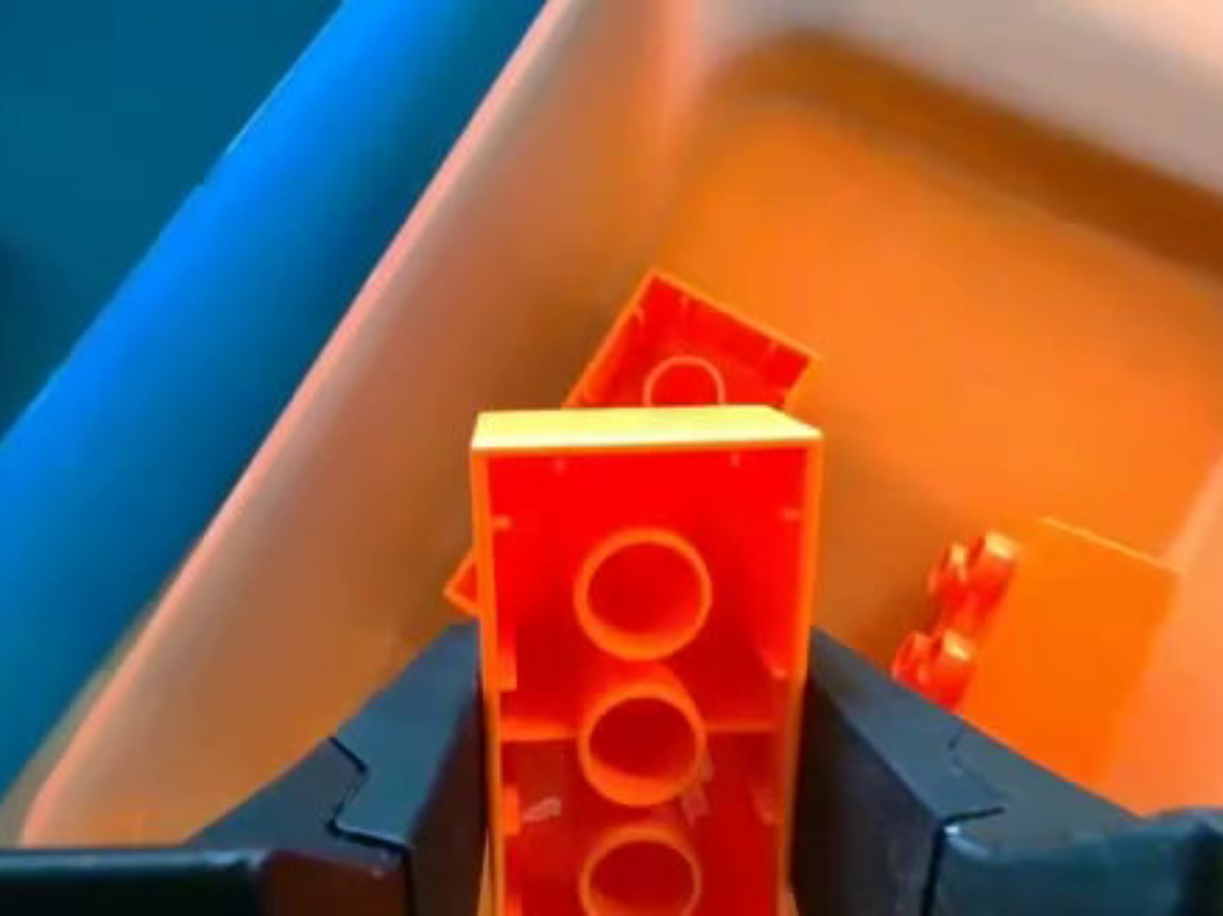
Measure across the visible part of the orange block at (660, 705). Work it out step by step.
Physical span ~ 2.9 cm
Endpoints: (487, 708), (800, 703)
Span in pixels = sqrt((800 - 487)**2 + (708 - 703)**2) = 313 px
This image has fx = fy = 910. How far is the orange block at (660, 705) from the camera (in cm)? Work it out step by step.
Distance from the camera = focal length * physical span / span in pixels = 910 * 2.9 / 313 = 8.4 cm
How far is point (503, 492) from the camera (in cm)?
8.2
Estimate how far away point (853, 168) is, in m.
0.173
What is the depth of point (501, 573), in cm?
8.4
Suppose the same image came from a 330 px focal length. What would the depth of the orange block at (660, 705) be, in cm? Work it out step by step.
Distance from the camera = focal length * physical span / span in pixels = 330 * 2.9 / 313 = 3.1 cm
